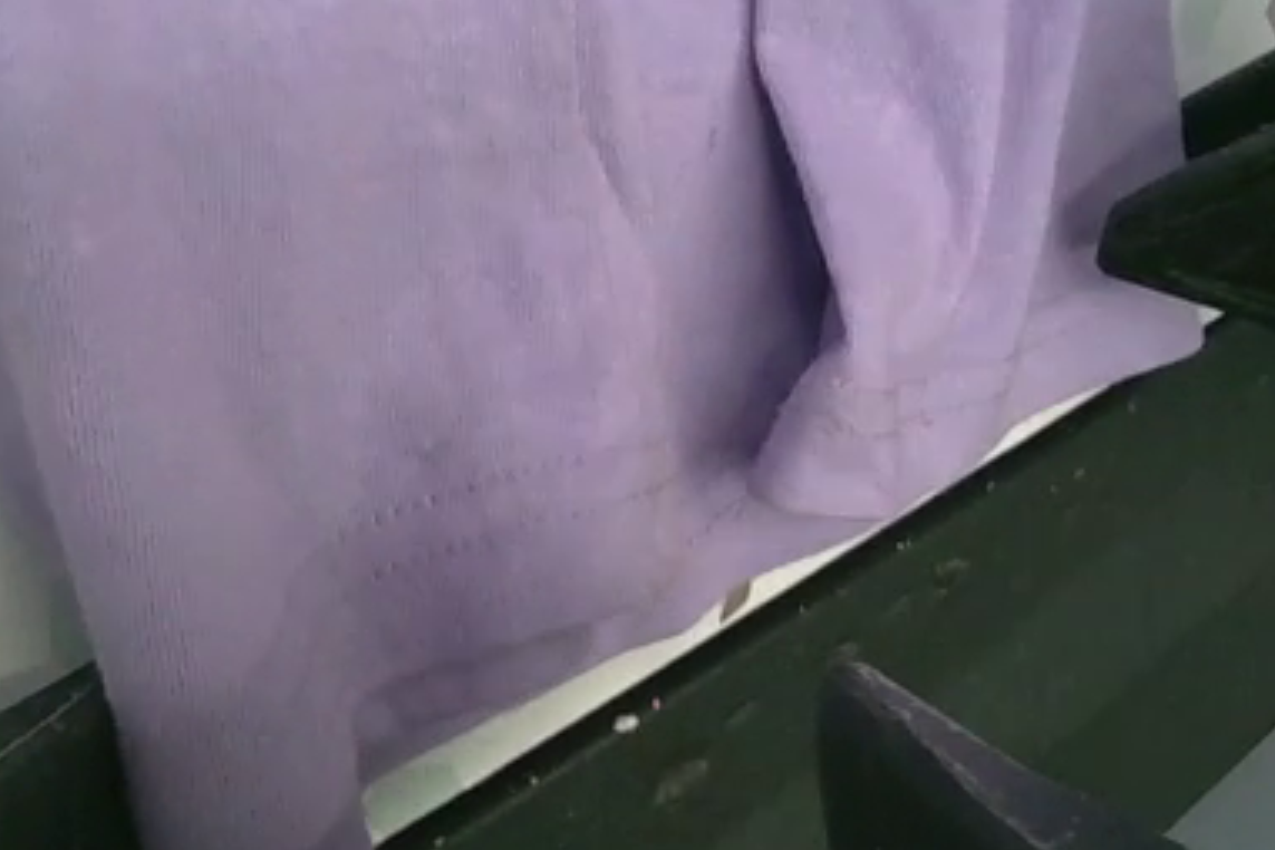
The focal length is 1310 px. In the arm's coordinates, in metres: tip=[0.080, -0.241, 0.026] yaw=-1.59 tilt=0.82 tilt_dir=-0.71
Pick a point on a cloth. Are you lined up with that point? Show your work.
Cloth: at (460, 158)
Where the gripper would land, going straight down: (401, 644)
Error right in the picture ≈ 0.011 m
Error up in the picture ≈ 0.059 m
Picture right, in the arm's axes = (cos(yaw), sin(yaw)) = (cos(-1.59), sin(-1.59)) = (-0.019, -1.000)
Picture up, in the arm's axes = (-sin(yaw), cos(yaw)) = (1.000, -0.019)
Move = error right × picture right + error up × picture up = 0.011 × (-0.019, -1.000) + 0.059 × (1.000, -0.019) = (0.059, -0.012) m
New position = tip + move = (0.080, -0.241) + (0.059, -0.012) = (0.139, -0.253) m
Distance to move = √(0.059² + (-0.012)²) = 0.060 m
Lined up (within 0.02 m)? 0.060 ≥ 0.02, so no
